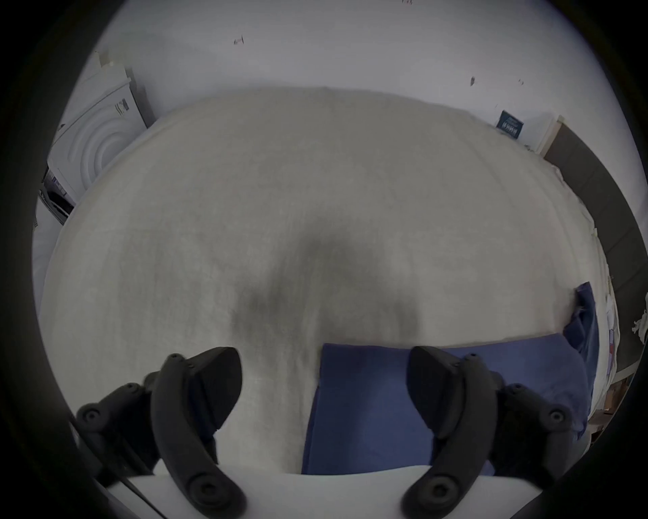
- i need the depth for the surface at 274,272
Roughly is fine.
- 0.16 meters
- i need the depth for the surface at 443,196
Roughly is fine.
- 0.21 meters
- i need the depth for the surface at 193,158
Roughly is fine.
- 0.25 meters
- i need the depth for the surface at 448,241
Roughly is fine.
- 0.17 meters
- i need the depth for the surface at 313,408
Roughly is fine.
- 0.11 meters
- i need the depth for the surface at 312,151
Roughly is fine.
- 0.24 meters
